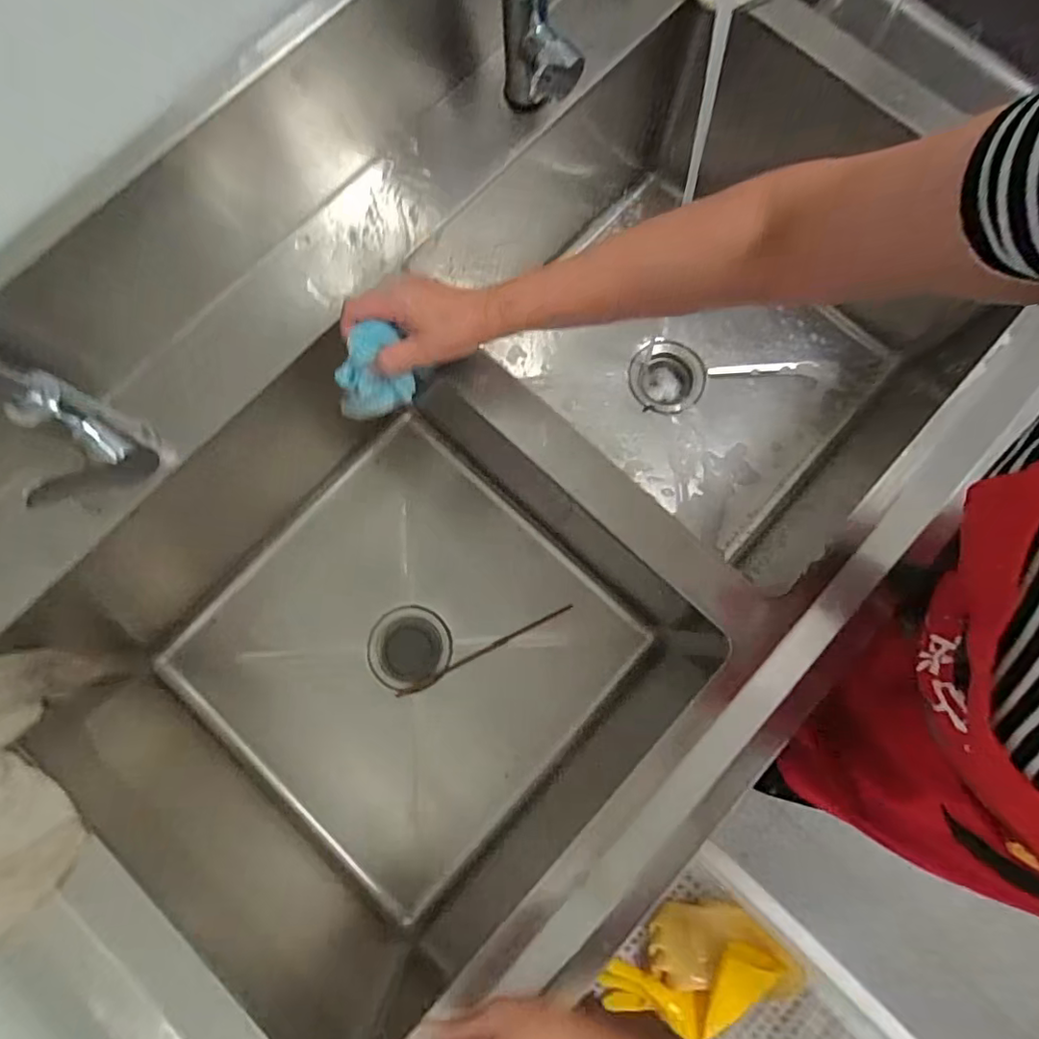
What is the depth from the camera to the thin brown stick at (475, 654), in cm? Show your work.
Edge pixels: (398, 697), (572, 606)
Actual size across the line of sight ~ 27.1 cm
Size in the image = sqrt((572 - 398)**2 + (697 - 606)**2) = 196 px
Focal length ~ 580 px
Depth = focal length * actual size / size in the image = 580 * 27.1 / 196 = 80.2 cm
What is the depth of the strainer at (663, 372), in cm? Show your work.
Edge pixels: (627, 376), (708, 377)
Actual size across the line of sight ~ 12.3 cm
Size in the image = sqrt((708 - 627)**2 + (377 - 376)**2) = 81 px
Depth = focal length * actual size / size in the image = 580 * 12.3 / 81 = 88.1 cm
